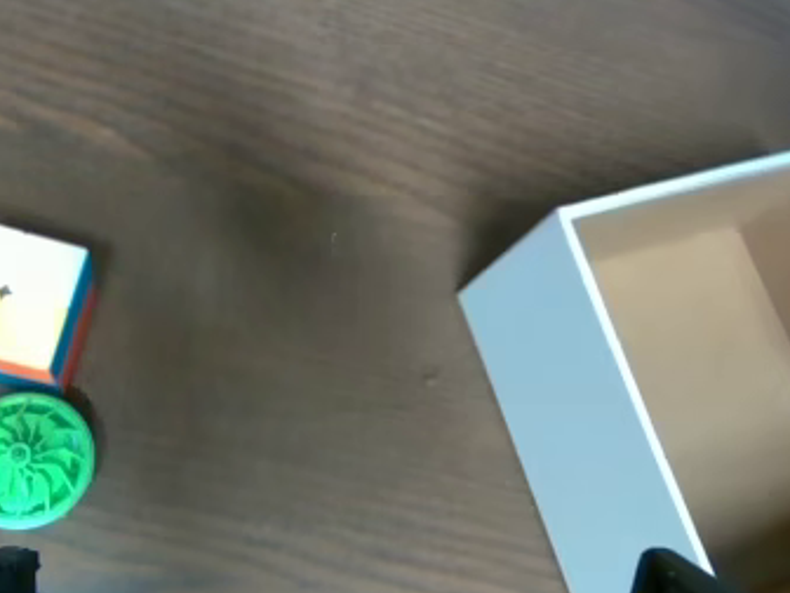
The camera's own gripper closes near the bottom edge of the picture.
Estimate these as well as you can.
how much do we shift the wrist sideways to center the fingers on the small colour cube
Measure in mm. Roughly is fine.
117 mm left.
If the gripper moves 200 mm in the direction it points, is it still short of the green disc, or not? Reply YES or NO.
NO.
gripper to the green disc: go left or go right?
Left.
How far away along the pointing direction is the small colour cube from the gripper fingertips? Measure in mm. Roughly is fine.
177 mm.
